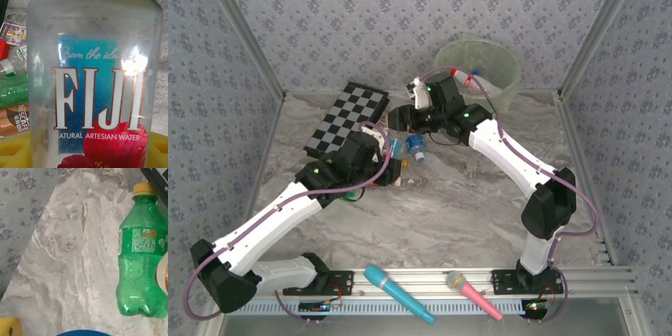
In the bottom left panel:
Query: Work out which of the small green bottle at (143,258) and the surface at (36,279) is closer to the camera.
Result: Closer: the small green bottle at (143,258)
Query: Which is at a greater distance from the camera, the surface at (123,193) or the surface at (128,249)?
Result: It's the surface at (123,193).
Query: Work out how far the surface at (53,332) is from the camera's viewpoint. A rough figure will do.
Result: 56 centimetres, roughly.
Query: In terms of distance to the camera, which is greater: the surface at (116,196) or the surface at (8,323)?
Result: I'd go with the surface at (116,196).
